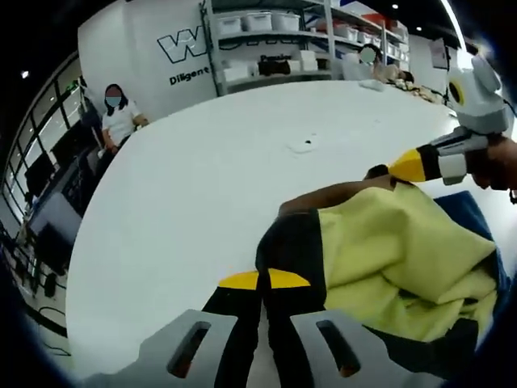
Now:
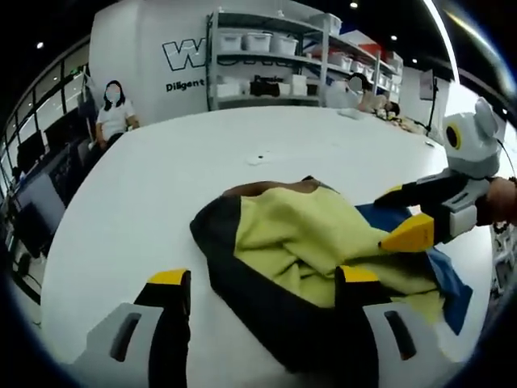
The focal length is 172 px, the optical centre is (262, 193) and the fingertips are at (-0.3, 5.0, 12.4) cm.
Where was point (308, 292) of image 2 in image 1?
[417, 330]
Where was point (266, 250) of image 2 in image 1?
[360, 283]
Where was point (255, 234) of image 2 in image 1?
[348, 262]
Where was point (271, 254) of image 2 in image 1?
[366, 288]
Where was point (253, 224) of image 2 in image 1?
[343, 248]
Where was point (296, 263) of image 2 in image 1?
[398, 296]
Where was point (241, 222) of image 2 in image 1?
[327, 248]
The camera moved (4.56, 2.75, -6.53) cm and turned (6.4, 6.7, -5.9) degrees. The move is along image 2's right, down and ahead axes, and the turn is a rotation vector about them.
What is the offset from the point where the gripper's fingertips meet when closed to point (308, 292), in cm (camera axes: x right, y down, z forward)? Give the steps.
Same point in image 1: (417, 330)
Lens distortion: too large to triangulate
Depth ~ 13.2 cm
Right of the camera ~ 4.2 cm
Down from the camera ~ 8.8 cm
Offset = (right, down, depth) - fingertips = (4.2, 8.8, 13.2) - (-0.3, 5.0, 12.4) = (4.5, 3.8, 0.8) cm
Would closing now pinch that exact spot? no
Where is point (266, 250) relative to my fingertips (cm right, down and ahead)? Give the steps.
Same point in image 1: (360, 283)
Lens distortion: too large to triangulate
Depth ~ 16.8 cm
Right of the camera ~ 0.5 cm
Down from the camera ~ 5.7 cm
Offset = (right, down, depth) - fingertips = (0.5, 5.7, 16.8) - (-0.3, 5.0, 12.4) = (0.8, 0.7, 4.4) cm
Would closing now pinch that exact spot? no
